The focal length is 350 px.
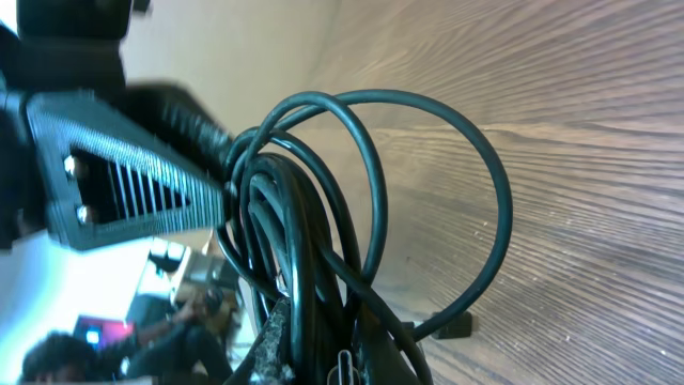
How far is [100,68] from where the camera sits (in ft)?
0.512

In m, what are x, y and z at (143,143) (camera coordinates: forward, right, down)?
(0.126, -0.072, -0.017)

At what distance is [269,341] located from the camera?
6.6 cm

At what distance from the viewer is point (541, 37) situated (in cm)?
28.5

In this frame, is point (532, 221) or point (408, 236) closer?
point (532, 221)

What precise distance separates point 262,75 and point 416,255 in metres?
0.690

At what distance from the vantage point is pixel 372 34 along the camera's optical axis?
63.5cm

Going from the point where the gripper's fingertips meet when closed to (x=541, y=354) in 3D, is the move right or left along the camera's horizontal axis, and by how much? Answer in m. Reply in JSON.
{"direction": "right", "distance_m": 0.122}

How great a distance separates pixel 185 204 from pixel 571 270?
216 millimetres

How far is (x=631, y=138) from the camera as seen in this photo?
20.2 cm

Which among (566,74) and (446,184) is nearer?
(566,74)

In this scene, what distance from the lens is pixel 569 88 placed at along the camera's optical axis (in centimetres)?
24.8

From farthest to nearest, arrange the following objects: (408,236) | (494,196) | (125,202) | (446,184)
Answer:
(408,236), (446,184), (494,196), (125,202)

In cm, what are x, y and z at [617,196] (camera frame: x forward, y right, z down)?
(19.8, 16.0, 0.3)

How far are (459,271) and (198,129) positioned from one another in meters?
0.226

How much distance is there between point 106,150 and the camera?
125 mm

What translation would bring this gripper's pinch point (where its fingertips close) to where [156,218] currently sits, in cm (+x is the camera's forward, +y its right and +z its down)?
(3.8, -7.0, -2.4)

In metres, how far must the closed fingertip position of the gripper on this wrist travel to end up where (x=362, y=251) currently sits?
0.329

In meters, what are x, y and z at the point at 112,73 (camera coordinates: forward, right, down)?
(0.161, -0.106, -0.055)

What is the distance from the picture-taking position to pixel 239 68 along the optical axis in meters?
0.841

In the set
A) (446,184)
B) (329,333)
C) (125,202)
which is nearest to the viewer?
(329,333)

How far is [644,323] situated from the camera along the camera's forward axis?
17.0cm

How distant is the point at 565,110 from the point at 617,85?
0.105ft

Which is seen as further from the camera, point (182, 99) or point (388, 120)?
point (388, 120)

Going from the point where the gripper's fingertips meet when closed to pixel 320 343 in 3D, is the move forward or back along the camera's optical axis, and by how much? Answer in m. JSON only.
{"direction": "back", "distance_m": 0.020}

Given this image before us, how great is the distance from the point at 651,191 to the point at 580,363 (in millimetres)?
100

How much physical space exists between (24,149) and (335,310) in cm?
13.5
